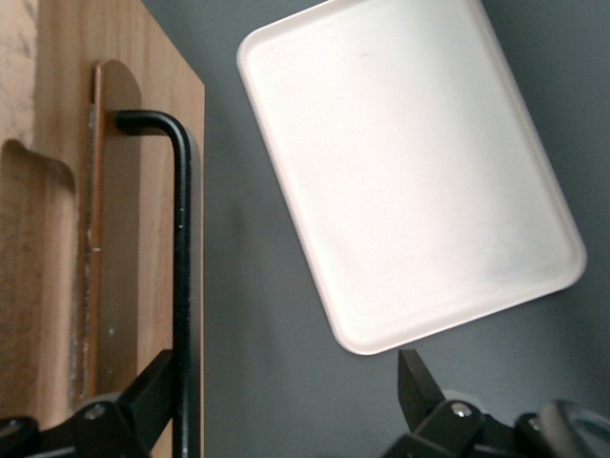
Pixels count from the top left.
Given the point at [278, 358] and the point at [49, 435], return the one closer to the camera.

point at [49, 435]

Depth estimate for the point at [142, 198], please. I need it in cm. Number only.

17.3

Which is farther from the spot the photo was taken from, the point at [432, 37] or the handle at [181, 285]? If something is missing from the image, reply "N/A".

point at [432, 37]

